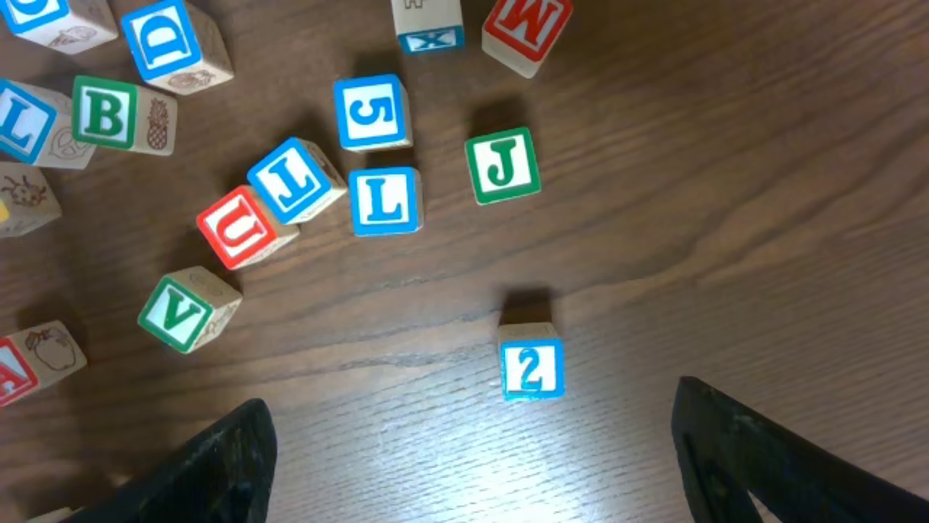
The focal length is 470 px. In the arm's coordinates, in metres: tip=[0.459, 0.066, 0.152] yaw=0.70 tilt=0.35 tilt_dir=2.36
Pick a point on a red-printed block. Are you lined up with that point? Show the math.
Red-printed block: at (26, 379)
Going straight down, the gripper lands at: (471, 301)
Offset right in the picture ≈ -0.221 m
Offset up in the picture ≈ -0.037 m
Picture right, in the arm's axes = (cos(yaw), sin(yaw)) = (cos(0.70), sin(0.70)) = (0.765, 0.644)
Picture up, in the arm's axes = (-sin(yaw), cos(yaw)) = (-0.644, 0.765)
Move = offset right × picture right + offset up × picture up = -0.221 × (0.765, 0.644) + (-0.037) × (-0.644, 0.765) = (-0.145, -0.171) m
New position = tip + move = (0.459, 0.066) + (-0.145, -0.171) = (0.314, -0.105) m
Distance to move = √((-0.145)² + (-0.171)²) = 0.224 m
Lined up (within 0.02 m)? 0.224 ≥ 0.02, so no
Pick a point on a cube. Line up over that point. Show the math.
Cube: at (172, 34)
Going straight down, the gripper lands at: (471, 301)
Offset right in the picture ≈ -0.134 m
Offset up in the picture ≈ 0.126 m
Picture right, in the arm's axes = (cos(yaw), sin(yaw)) = (cos(0.70), sin(0.70)) = (0.765, 0.644)
Picture up, in the arm's axes = (-sin(yaw), cos(yaw)) = (-0.644, 0.765)
Move = offset right × picture right + offset up × picture up = -0.134 × (0.765, 0.644) + 0.126 × (-0.644, 0.765) = (-0.184, 0.010) m
New position = tip + move = (0.459, 0.066) + (-0.184, 0.010) = (0.275, 0.076) m
Distance to move = √((-0.184)² + 0.010²) = 0.184 m
Lined up before the move (within 0.02 m)? 0.184 ≥ 0.02, so no
